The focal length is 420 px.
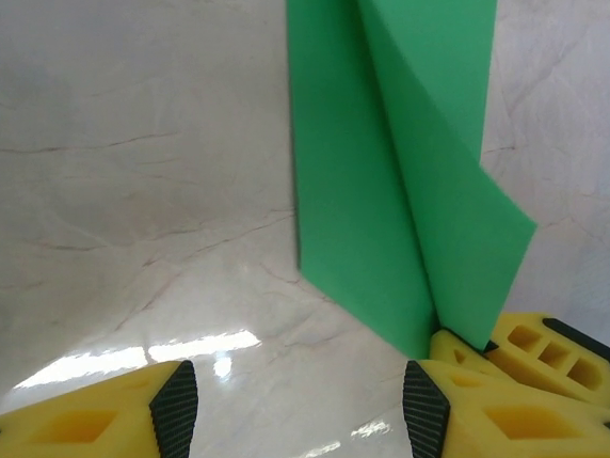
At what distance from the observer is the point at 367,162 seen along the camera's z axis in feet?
0.477

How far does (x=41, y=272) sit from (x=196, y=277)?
0.126 feet

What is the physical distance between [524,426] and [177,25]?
0.111 metres

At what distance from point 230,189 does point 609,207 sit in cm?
28.1

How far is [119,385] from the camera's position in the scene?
0.075 meters

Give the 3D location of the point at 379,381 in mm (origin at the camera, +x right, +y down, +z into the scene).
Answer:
(31, 64, 178)

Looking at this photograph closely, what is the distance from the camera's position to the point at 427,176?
0.496 feet

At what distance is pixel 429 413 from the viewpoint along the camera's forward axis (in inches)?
3.08

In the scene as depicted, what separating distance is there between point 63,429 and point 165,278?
50 millimetres

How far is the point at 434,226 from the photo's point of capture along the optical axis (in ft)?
0.526

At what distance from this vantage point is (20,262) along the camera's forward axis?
0.092m

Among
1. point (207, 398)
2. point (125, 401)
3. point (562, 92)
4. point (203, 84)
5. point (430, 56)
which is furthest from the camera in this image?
point (562, 92)

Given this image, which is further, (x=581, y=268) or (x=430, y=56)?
(x=581, y=268)

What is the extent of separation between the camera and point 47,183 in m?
0.092

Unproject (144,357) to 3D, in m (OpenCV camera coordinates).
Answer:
(-0.044, 0.035, 0.114)

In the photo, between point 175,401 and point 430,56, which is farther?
point 430,56

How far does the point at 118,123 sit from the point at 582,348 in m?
0.182

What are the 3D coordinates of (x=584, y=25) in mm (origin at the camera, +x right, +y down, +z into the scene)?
(143, -104, 214)

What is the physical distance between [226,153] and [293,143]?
0.074 feet

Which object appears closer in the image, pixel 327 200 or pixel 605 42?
pixel 327 200

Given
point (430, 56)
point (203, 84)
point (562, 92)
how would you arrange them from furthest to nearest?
point (562, 92) → point (430, 56) → point (203, 84)

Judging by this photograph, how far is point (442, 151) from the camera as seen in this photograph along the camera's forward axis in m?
0.146

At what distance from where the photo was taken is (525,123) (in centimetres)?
20.1
